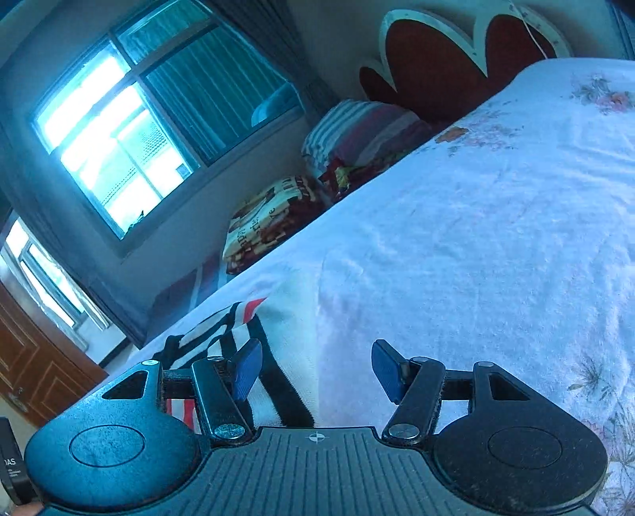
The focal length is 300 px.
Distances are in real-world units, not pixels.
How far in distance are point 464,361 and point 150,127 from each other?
220.1cm

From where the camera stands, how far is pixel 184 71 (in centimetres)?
150.9

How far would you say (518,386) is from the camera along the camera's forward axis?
68mm

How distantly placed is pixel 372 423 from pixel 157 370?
15.0 centimetres

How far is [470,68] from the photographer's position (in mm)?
827

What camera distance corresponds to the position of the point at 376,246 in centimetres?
32.7

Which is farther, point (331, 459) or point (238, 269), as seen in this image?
point (238, 269)

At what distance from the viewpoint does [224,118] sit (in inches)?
69.51

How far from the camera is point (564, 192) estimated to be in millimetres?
205

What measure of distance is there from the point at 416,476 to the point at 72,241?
7.291ft

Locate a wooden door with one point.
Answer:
(36,369)

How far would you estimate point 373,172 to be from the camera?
1.184m

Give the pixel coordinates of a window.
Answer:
(131, 135)

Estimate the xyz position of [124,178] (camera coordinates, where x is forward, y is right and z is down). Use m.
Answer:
(1.702, -1.391, -0.689)

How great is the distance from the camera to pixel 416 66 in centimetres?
108.6

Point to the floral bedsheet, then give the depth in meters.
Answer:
[496, 238], 0.225 meters

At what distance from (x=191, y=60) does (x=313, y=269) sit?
202.9 centimetres

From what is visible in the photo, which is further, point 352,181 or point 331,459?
point 352,181

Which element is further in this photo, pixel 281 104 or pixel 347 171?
pixel 281 104

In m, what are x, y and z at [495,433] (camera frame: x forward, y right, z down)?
(0.050, 0.039, 0.035)
